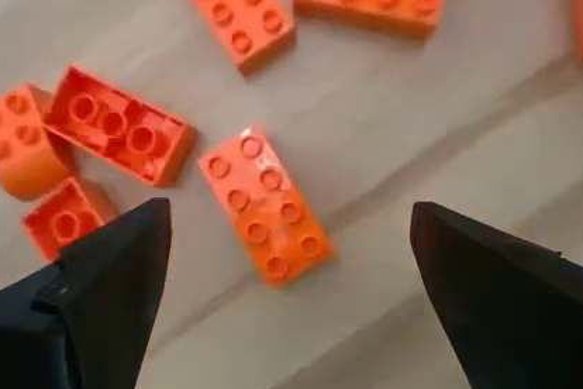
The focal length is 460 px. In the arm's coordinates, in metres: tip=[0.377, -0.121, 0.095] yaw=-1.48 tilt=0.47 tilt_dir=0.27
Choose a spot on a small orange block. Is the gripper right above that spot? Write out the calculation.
Small orange block: pixel (286, 240)
Spot straight below the gripper: (290, 212)
Gap right in the image ≈ -0.002 m
Gap up in the image ≈ -0.012 m
Image right, in the arm's axes = (cos(yaw), sin(yaw)) = (cos(-1.48), sin(-1.48)) = (0.091, -0.996)
Image up, in the arm's axes = (-sin(yaw), cos(yaw)) = (0.996, 0.091)
Move = gap right * image right + gap up * image up = -0.002 * (0.091, -0.996) + (-0.012) * (0.996, 0.091) = (-0.012, 0.001) m
Target = tip + move = (0.377, -0.121) + (-0.012, 0.001) = (0.365, -0.120) m
Distance to move = sqrt((-0.012)^2 + 0.001^2) = 0.012 m
Lined up (within 0.02 m)? 0.012 < 0.02, so yes
